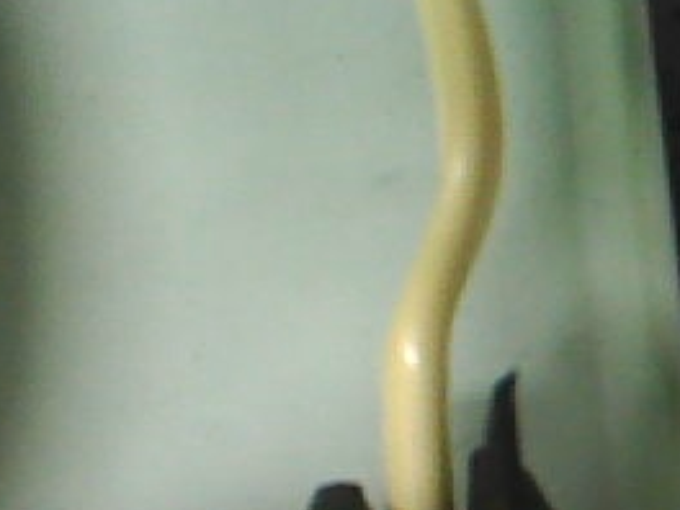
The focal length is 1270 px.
### Give the depth of pixel column 117, row 55 relative to the camera. Use a full sentence.
Pixel column 117, row 55 lies at roughly 163 millimeters from the camera.

### the camera and pixel column 387, row 197 less than 230 millimeters apart? Answer yes or no.
yes

### Looking at this photo, what's the depth of pixel column 212, row 315? Use a full sentence.
Along the camera's viewing axis, pixel column 212, row 315 is 157 millimeters out.

### For this image, determine the depth of pixel column 315, row 245. Use a full sentence.
The estimated depth of pixel column 315, row 245 from the camera is 157 millimeters.

